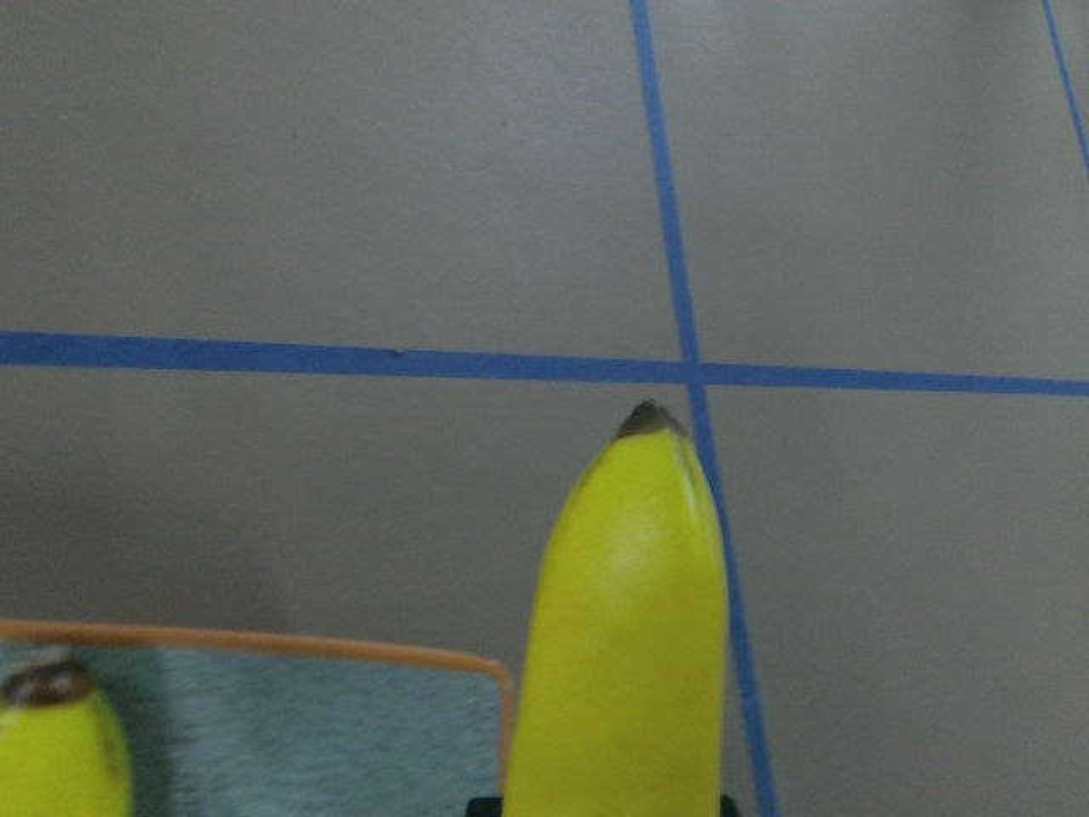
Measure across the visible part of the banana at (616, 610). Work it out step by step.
Real span ≈ 3.5 cm
Edge pixels: (534, 607), (726, 615)
Apparent span = √((726 - 534)² + (615 - 607)²) = 192 px
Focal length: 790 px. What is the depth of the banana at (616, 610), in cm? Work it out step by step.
Distance from the camera = focal length × real span / apparent span = 790 × 3.5 / 192 = 14.4 cm
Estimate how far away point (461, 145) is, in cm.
32.9
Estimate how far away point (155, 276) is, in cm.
26.5
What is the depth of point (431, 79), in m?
0.331
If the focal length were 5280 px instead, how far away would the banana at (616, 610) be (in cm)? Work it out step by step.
Distance from the camera = focal length × real span / apparent span = 5280 × 3.5 / 192 = 96.2 cm
